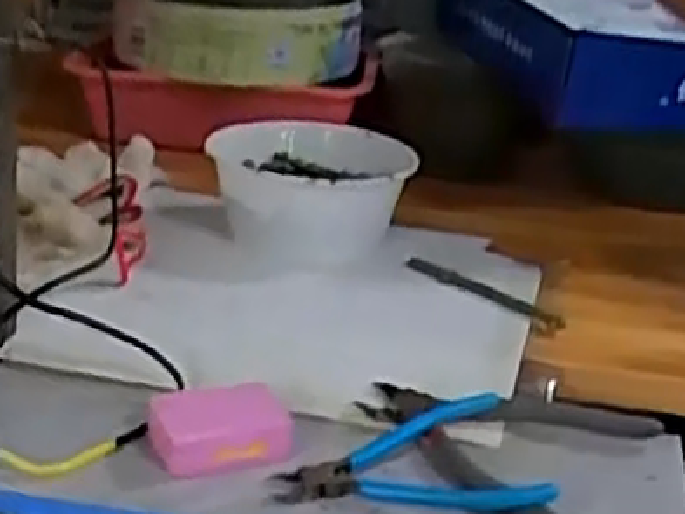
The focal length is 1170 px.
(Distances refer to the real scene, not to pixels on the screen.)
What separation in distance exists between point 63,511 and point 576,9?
99.0 cm

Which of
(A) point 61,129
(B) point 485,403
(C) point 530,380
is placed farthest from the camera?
(A) point 61,129

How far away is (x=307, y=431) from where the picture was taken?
0.711 meters

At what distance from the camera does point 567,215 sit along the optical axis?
1149mm

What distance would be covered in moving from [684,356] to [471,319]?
0.506 ft

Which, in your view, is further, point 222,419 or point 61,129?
point 61,129

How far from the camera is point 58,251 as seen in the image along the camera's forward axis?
889 millimetres

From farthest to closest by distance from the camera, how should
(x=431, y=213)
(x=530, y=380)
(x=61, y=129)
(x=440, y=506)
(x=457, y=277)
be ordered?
(x=61, y=129) → (x=431, y=213) → (x=457, y=277) → (x=530, y=380) → (x=440, y=506)

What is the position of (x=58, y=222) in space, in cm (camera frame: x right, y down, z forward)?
(-22.6, -2.7, 93.3)

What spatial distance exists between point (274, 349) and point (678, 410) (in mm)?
289

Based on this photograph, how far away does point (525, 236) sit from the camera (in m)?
1.059

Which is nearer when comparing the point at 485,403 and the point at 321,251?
the point at 485,403

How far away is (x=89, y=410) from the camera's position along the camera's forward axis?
0.715 meters

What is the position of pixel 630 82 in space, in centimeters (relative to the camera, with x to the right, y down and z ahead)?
(22.7, -13.6, 95.0)

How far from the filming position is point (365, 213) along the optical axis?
935 millimetres

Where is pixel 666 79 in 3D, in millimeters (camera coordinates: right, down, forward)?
(255, -139, 951)

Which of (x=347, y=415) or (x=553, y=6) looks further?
(x=553, y=6)

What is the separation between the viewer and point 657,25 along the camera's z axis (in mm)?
1224

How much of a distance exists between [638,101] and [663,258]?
174 millimetres

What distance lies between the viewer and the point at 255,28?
1.163m

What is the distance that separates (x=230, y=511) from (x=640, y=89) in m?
0.509

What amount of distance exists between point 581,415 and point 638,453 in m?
0.057

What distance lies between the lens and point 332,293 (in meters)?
0.878
